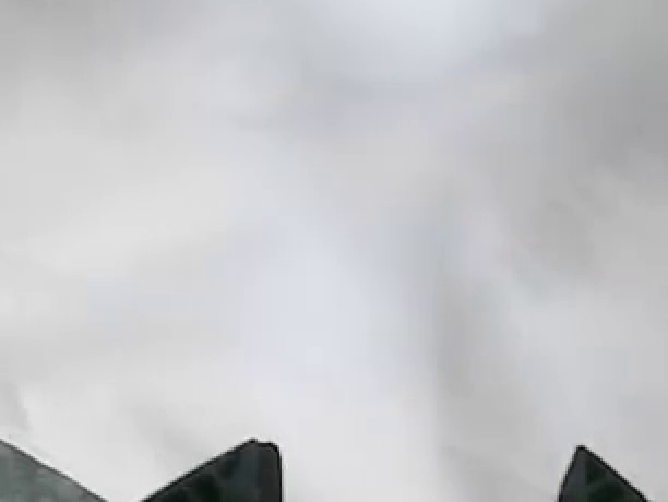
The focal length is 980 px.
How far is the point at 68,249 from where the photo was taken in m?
0.20

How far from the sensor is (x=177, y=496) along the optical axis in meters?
0.12

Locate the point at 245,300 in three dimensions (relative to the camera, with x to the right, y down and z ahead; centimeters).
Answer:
(-1.8, 1.0, 19.8)

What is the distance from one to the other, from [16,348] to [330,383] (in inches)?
2.54

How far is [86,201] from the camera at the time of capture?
0.631 ft

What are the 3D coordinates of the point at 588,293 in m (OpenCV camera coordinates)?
(0.051, 0.009, 0.197)

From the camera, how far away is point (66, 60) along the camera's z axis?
18.4cm

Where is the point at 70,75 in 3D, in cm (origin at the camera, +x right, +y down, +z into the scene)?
(-4.8, -3.2, 18.5)

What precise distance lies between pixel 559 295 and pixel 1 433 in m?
0.12

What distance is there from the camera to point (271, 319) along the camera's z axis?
0.20 metres

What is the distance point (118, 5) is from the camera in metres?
0.18

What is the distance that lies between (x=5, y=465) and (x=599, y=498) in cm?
14.1

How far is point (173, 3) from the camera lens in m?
0.18

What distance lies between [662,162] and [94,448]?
0.426 feet

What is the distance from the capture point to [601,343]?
7.87 inches

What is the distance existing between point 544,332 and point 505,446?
0.03m

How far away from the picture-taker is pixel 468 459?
0.21 m

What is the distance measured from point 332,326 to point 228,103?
4.9cm
